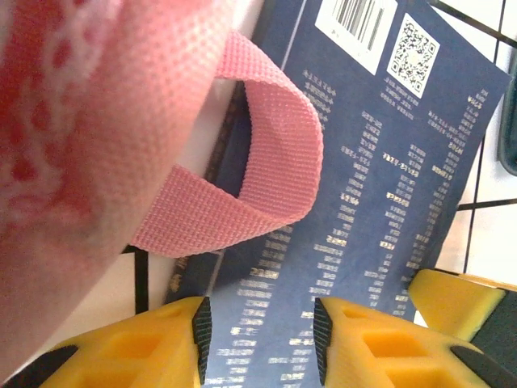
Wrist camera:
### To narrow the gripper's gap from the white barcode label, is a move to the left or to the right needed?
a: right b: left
a

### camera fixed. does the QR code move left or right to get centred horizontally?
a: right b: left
b

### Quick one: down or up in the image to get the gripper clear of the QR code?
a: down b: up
a

